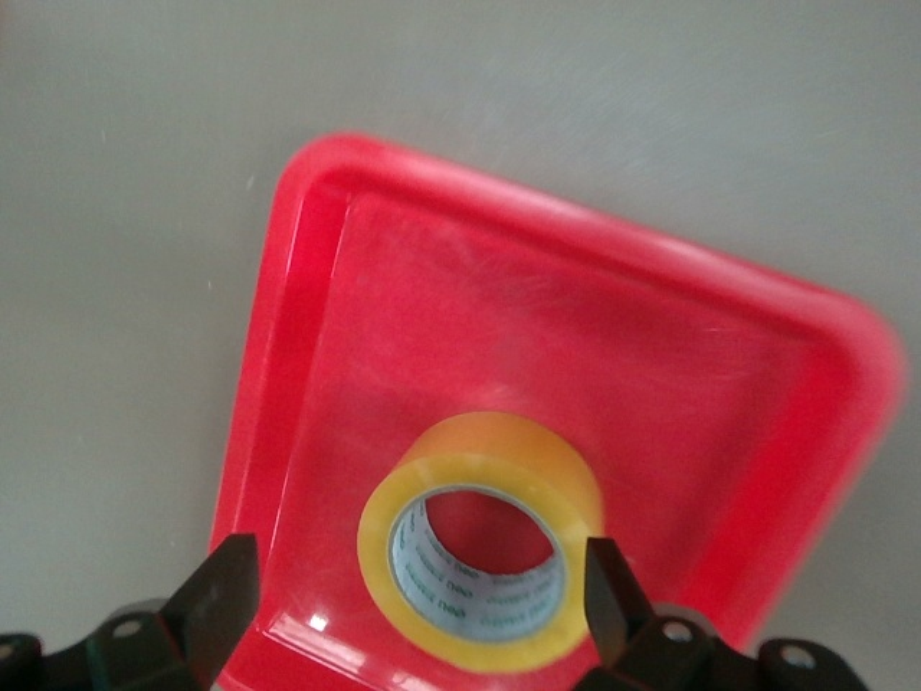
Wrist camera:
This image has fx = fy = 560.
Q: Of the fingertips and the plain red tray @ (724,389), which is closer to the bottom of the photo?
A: the fingertips
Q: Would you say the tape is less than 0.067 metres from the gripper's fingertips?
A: nope
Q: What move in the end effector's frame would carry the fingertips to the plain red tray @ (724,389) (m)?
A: 0.128 right, then 0.031 up, then 0.087 forward
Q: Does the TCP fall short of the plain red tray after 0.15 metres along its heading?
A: nope
